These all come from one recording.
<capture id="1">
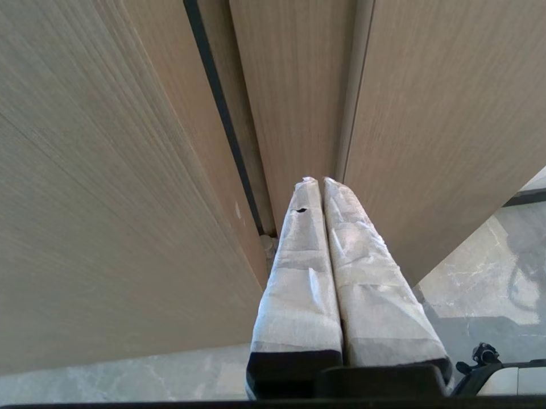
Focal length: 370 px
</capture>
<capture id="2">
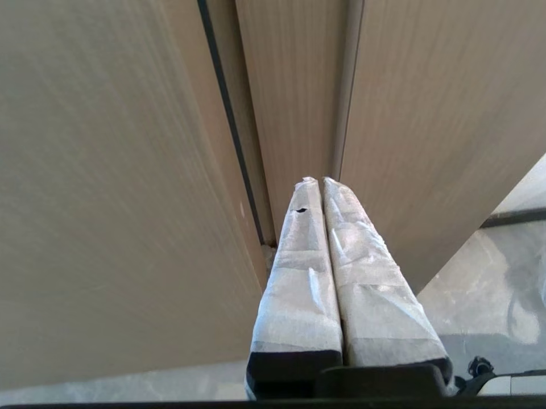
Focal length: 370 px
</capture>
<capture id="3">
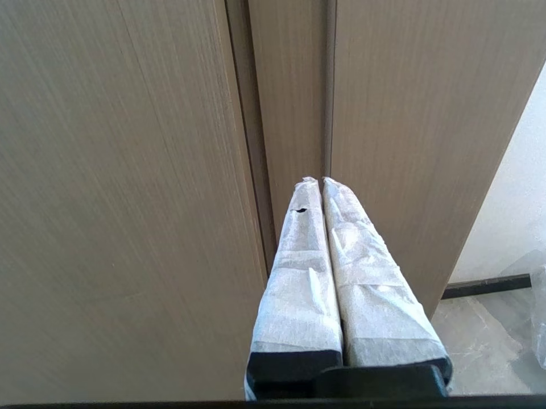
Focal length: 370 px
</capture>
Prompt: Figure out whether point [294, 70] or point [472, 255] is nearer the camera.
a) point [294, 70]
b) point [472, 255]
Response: a) point [294, 70]

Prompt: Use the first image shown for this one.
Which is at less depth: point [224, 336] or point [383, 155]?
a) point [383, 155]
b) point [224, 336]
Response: a) point [383, 155]

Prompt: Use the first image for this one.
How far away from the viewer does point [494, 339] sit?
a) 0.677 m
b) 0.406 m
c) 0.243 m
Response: a) 0.677 m

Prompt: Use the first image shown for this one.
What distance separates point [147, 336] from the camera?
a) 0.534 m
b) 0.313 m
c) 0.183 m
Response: a) 0.534 m

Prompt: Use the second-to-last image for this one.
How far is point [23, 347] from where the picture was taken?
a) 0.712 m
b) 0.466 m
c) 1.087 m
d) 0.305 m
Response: b) 0.466 m

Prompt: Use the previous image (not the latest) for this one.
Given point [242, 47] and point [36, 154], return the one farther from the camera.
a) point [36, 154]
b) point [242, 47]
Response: b) point [242, 47]

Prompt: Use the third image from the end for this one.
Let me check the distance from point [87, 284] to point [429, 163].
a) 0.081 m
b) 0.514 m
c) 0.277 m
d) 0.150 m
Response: c) 0.277 m

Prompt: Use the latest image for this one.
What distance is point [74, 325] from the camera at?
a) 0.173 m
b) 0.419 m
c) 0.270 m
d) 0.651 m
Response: b) 0.419 m

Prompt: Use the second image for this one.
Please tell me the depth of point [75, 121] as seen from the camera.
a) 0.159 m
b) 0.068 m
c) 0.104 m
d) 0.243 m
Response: a) 0.159 m

